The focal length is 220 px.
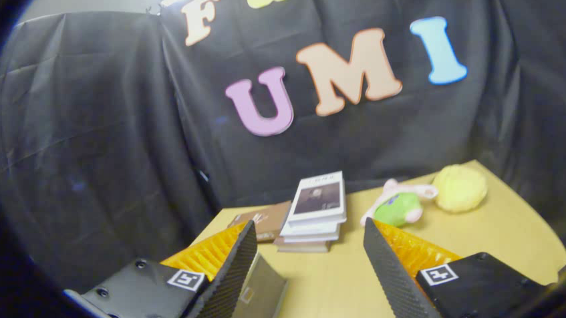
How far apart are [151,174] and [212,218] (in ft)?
1.522

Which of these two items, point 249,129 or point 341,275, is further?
point 249,129

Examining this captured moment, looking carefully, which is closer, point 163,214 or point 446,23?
point 446,23

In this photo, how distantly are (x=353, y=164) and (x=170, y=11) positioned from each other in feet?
5.066

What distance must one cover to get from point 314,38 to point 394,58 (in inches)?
13.90

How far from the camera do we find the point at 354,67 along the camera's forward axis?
2.564ft

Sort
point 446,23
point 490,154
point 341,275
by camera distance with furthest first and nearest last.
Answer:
point 490,154
point 446,23
point 341,275

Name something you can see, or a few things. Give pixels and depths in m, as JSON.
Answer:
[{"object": "yellow table", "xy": [333, 298], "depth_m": 0.395}, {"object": "brown book", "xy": [264, 219], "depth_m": 0.762}, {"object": "yellow fuzzy ball", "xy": [459, 188], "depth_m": 0.451}]

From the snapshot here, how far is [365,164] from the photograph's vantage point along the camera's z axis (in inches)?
36.44

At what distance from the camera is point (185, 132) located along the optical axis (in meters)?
1.124

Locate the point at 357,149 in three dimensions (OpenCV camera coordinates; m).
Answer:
(0.324, -0.042, 0.912)

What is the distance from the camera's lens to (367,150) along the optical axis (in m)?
0.897

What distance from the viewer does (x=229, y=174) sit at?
3.924 feet

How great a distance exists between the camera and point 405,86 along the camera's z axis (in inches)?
28.86

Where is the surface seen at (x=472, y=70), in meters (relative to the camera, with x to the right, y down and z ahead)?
(0.777, -0.409, 0.581)

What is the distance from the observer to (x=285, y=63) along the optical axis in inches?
34.35

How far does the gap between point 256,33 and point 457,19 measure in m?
0.942

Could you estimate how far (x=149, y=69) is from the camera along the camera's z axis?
0.930 meters
